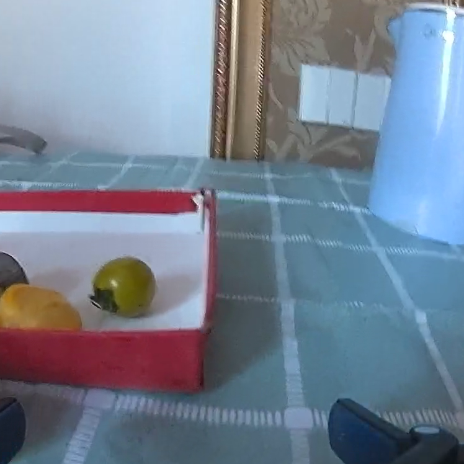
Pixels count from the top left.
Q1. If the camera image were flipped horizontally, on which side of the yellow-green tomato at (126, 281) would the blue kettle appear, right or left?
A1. left

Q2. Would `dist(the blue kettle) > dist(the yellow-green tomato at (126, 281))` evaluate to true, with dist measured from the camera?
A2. yes

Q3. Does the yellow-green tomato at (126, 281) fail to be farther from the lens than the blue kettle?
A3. yes

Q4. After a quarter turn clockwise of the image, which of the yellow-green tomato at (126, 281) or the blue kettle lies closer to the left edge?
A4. the yellow-green tomato

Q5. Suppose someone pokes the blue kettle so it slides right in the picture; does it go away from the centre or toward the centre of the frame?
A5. away from the centre

